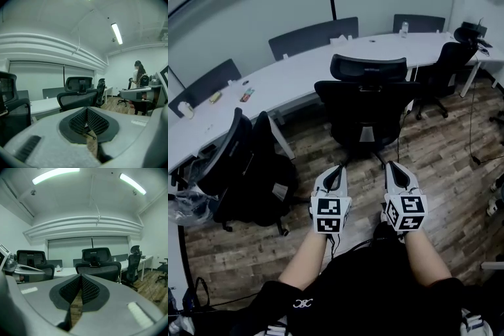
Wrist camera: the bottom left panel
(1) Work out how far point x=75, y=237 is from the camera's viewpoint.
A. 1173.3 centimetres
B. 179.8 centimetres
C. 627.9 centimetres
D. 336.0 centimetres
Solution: B
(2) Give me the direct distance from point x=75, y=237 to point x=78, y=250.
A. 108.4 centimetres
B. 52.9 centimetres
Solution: B
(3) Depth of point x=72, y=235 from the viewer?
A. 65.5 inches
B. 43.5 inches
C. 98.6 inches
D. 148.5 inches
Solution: A
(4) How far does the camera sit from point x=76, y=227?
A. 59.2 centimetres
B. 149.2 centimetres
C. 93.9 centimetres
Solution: B
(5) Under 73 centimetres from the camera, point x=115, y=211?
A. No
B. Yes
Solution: A
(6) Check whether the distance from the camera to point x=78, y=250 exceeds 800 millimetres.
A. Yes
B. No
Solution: A
